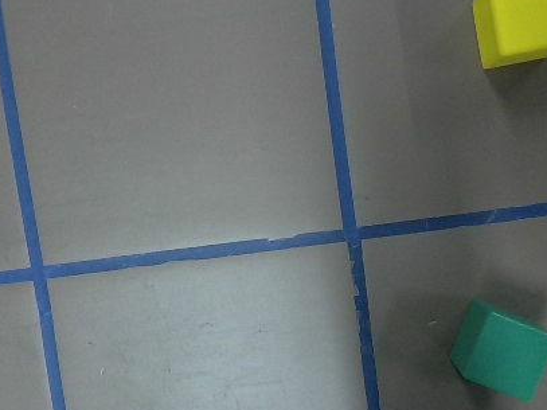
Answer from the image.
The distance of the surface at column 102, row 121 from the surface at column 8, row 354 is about 193 mm.
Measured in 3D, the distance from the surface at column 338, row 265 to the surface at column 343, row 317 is 40 mm.
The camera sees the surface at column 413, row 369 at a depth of 462 mm.
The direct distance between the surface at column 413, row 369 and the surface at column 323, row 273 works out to 100 mm.
